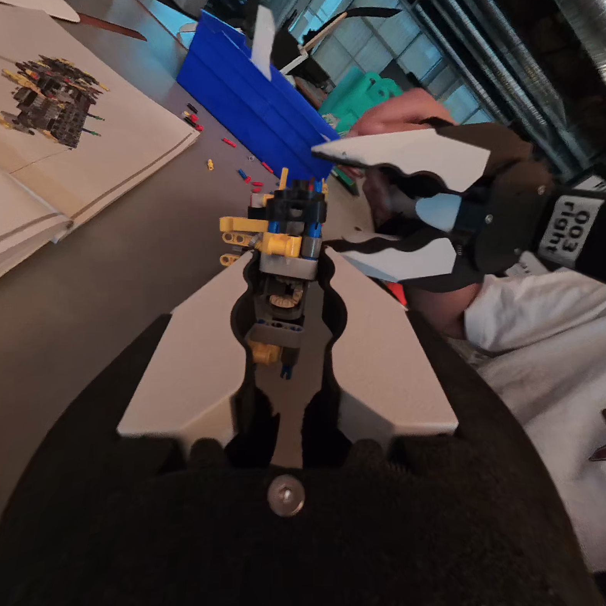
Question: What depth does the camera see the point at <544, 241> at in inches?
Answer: 7.9 in.

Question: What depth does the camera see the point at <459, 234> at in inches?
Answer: 7.8 in.

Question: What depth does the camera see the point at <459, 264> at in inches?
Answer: 7.9 in.

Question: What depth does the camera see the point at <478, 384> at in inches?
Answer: 3.0 in.

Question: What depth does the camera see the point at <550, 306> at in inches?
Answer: 15.7 in.

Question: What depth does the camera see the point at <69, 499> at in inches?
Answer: 2.1 in.

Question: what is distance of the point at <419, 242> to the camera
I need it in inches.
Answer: 7.3 in.

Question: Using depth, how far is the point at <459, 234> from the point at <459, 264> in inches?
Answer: 0.7 in.

